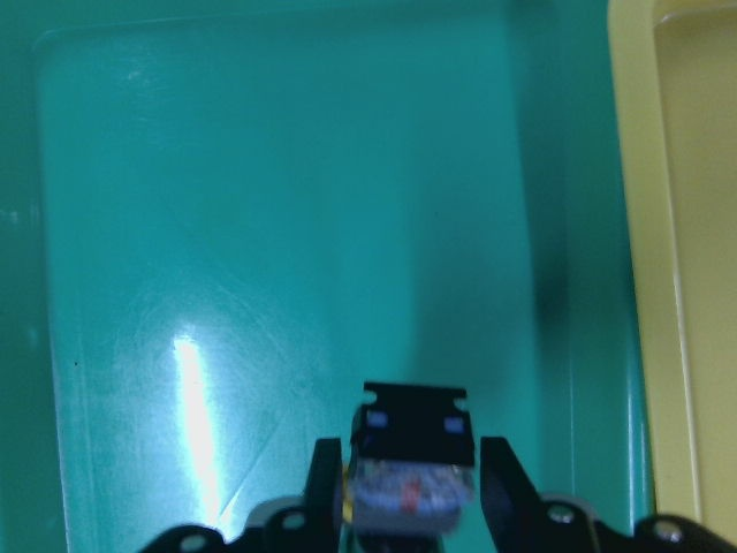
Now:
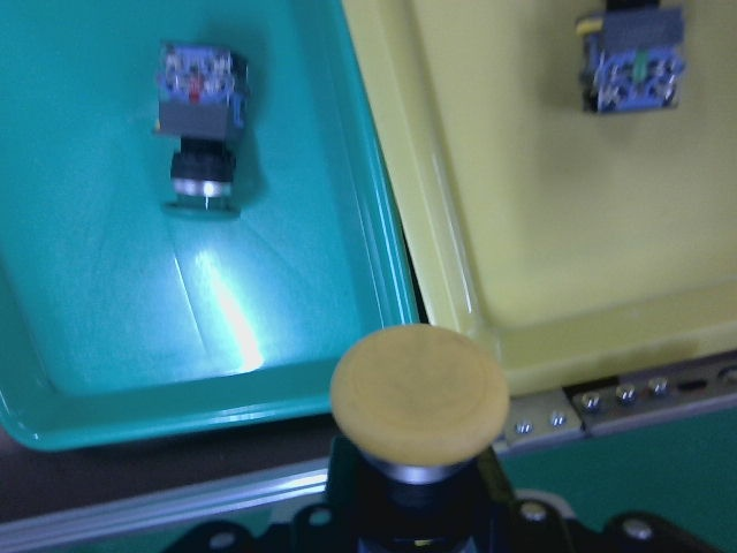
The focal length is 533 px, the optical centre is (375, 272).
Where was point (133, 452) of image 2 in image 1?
out of view
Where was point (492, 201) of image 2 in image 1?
out of view
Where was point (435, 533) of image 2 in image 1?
moved
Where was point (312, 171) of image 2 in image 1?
hidden
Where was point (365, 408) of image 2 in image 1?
out of view
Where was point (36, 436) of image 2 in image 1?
out of view
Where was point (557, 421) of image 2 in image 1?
out of view
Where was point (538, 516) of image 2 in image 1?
on the gripper
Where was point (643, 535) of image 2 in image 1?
on the gripper
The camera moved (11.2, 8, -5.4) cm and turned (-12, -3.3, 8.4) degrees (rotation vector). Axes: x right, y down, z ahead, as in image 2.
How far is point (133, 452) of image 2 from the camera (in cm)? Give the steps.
Match in image 1: out of view, so can't triangulate
Depth by eye ≈ 33.7 cm
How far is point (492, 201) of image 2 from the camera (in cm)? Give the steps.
Match in image 1: out of view, so can't triangulate
Depth by eye ≈ 27.0 cm
